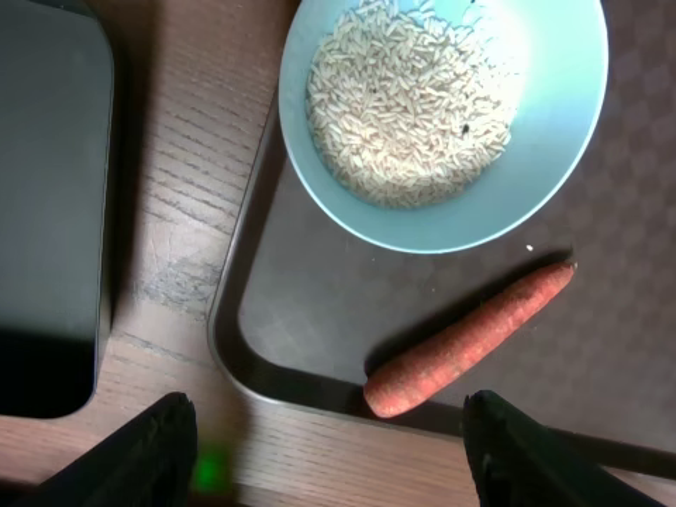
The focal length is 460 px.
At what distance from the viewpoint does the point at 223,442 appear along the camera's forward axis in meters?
0.28

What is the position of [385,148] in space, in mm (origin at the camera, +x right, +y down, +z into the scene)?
(20, -45, 196)

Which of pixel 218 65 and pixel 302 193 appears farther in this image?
pixel 302 193

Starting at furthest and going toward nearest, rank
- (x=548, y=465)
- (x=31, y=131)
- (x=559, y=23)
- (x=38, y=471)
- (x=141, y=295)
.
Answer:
(x=38, y=471) → (x=141, y=295) → (x=31, y=131) → (x=559, y=23) → (x=548, y=465)

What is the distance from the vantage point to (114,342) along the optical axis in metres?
0.25

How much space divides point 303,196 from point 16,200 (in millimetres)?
134

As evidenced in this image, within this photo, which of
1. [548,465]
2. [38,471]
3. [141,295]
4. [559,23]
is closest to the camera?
[548,465]

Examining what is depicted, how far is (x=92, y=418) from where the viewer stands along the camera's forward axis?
0.27 meters

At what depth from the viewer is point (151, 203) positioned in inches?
8.58

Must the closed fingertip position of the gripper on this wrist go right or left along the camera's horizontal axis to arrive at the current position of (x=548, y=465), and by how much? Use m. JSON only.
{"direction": "right", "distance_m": 0.033}

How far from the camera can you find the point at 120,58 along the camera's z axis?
18.7 centimetres

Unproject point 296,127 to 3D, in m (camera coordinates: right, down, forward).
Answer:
(-0.016, -0.048, 0.176)

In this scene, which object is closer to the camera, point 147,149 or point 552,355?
point 147,149

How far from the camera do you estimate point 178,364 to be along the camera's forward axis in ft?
0.84

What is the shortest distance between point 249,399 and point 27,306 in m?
0.13

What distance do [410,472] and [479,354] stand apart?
12.0 centimetres

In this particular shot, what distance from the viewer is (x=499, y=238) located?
243 mm

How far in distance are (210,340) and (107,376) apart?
0.07m

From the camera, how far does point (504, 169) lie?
20.7cm

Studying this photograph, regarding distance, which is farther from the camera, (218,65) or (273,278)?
(273,278)

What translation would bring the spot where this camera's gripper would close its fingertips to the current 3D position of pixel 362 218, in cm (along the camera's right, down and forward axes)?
(1.4, -4.8, 9.6)

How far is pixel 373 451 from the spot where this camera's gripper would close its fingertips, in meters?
0.23

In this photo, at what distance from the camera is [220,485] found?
29.8cm

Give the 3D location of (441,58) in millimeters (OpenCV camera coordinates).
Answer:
(44, -82, 193)

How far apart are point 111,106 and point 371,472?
0.27 meters

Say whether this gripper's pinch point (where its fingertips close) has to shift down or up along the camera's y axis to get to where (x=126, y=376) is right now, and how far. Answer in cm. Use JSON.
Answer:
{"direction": "down", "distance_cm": 3.6}

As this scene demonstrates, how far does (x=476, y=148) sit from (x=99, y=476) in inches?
7.50
